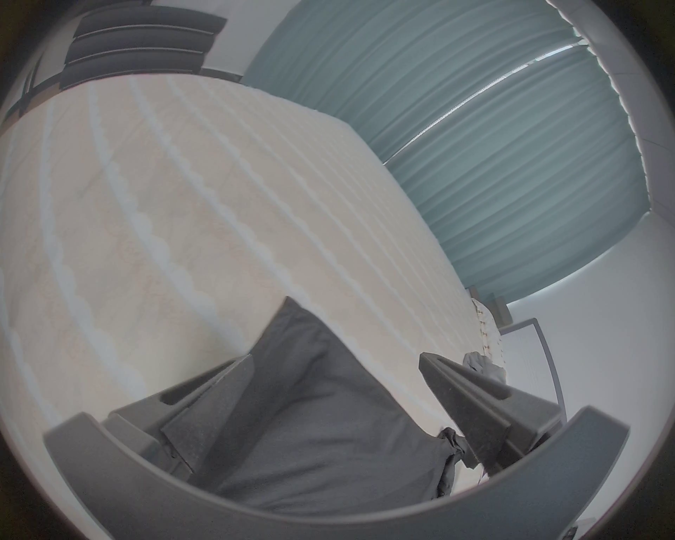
Prompt: Is the surface at 185,376 nearer to the camera than the surface at 233,137, or the other way round?
Response: The surface at 185,376

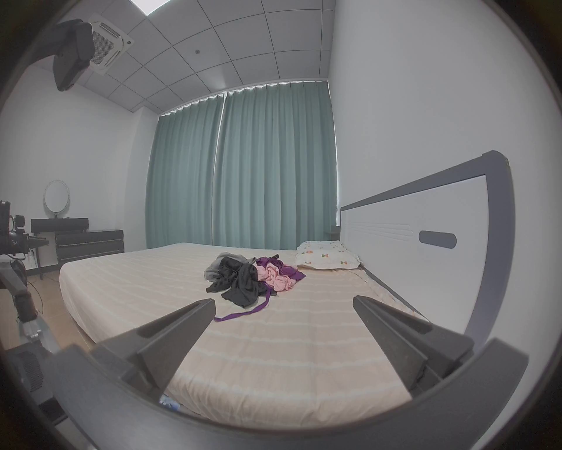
Prompt: Is the surface at 245,125 nearer to the camera than the surface at 419,245, or the other way round?
Response: The surface at 419,245

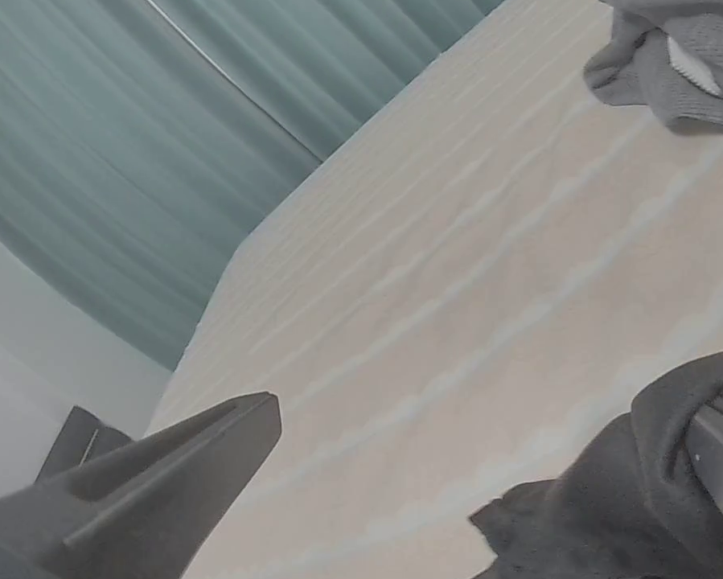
Prompt: Is the surface at 718,237 nearer to the camera than the surface at 400,0, or the other way round?
Response: The surface at 718,237

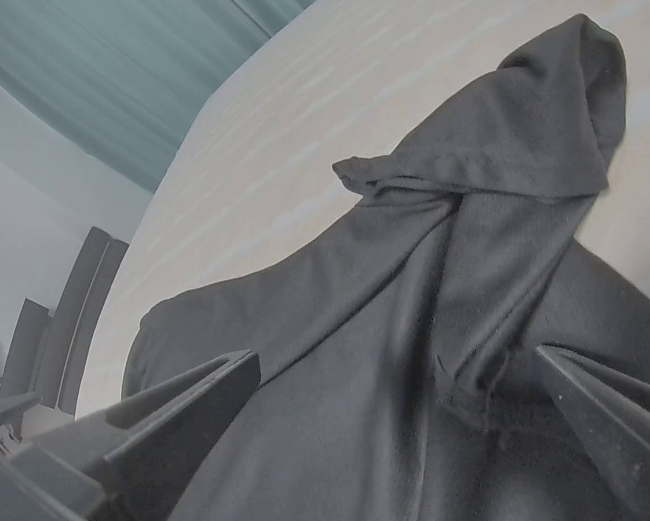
Prompt: Is the surface at 245,112 nearer to the camera than the surface at 540,408, or the other way round?
Response: The surface at 540,408

